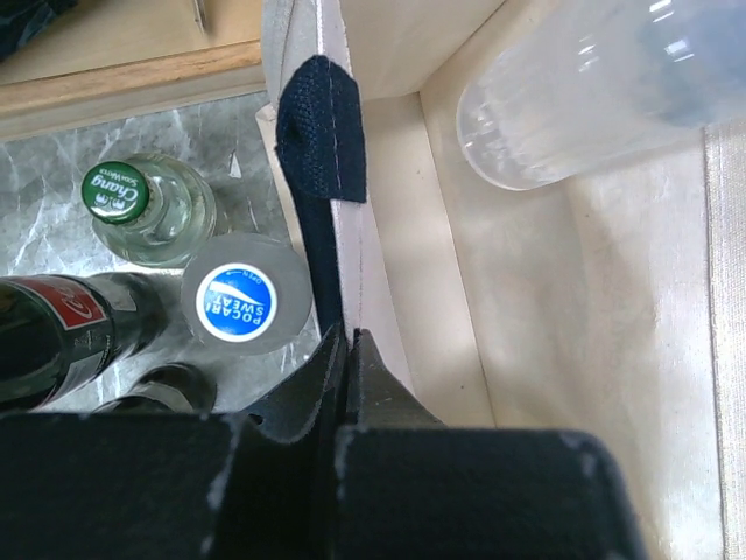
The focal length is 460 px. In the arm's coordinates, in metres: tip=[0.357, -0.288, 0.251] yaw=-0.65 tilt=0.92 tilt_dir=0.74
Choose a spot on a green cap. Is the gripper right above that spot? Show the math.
Green cap: pixel (114, 189)
Where the gripper would land: (299, 309)
Error right in the picture ≈ -0.091 m
Error up in the picture ≈ 0.057 m
Picture right, in the arm's axes = (cos(yaw), sin(yaw)) = (cos(-0.65), sin(-0.65)) = (0.796, -0.605)
Picture up, in the arm's axes = (-sin(yaw), cos(yaw)) = (0.605, 0.796)
Move = error right × picture right + error up × picture up = -0.091 × (0.796, -0.605) + 0.057 × (0.605, 0.796) = (-0.038, 0.100) m
Target = tip + move = (0.357, -0.288) + (-0.038, 0.100) = (0.319, -0.188) m
Distance to move = √((-0.038)² + 0.100²) = 0.107 m
Lined up (within 0.02 m)? 0.107 ≥ 0.02, so no
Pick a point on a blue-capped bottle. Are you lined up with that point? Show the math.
Blue-capped bottle: pixel (247, 296)
Where the gripper would land: (299, 309)
Error right in the picture ≈ -0.035 m
Error up in the picture ≈ 0.013 m
Picture right, in the arm's axes = (cos(yaw), sin(yaw)) = (cos(-0.65), sin(-0.65)) = (0.796, -0.605)
Picture up, in the arm's axes = (-sin(yaw), cos(yaw)) = (0.605, 0.796)
Move = error right × picture right + error up × picture up = -0.035 × (0.796, -0.605) + 0.013 × (0.605, 0.796) = (-0.020, 0.032) m
Target = tip + move = (0.357, -0.288) + (-0.020, 0.032) = (0.337, -0.256) m
Distance to move = √((-0.020)² + 0.032²) = 0.038 m
Lined up (within 0.02 m)? 0.038 ≥ 0.02, so no
